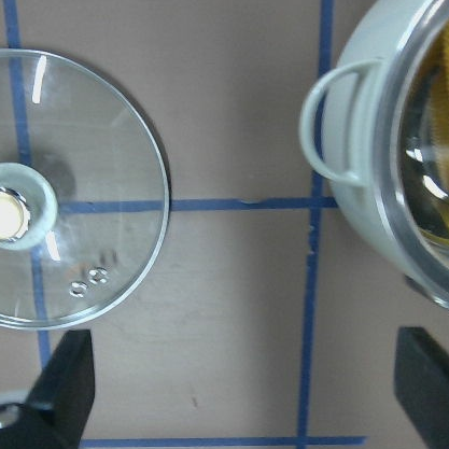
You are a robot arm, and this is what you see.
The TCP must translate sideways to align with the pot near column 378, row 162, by 7.9 cm to the right.
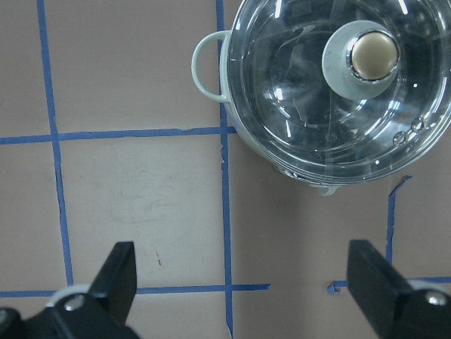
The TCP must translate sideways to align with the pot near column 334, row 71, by 8.9 cm to the right.
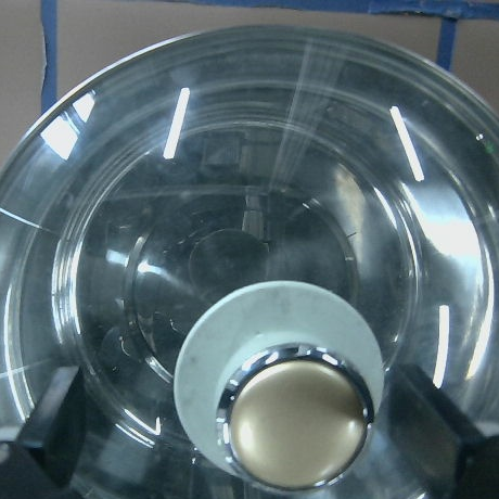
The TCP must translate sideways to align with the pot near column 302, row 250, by 4.5 cm to the right.
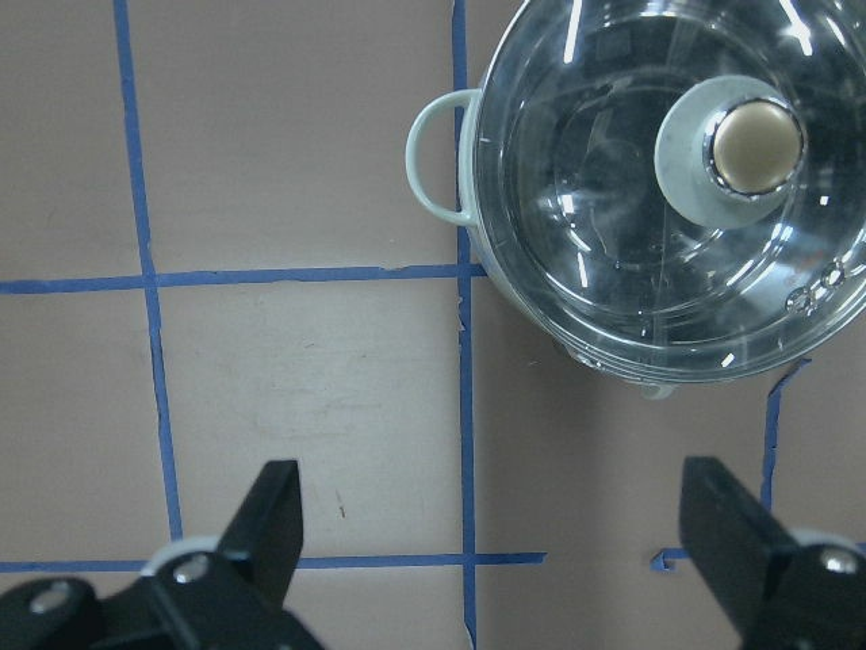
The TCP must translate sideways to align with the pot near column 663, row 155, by 8.7 cm to the right.
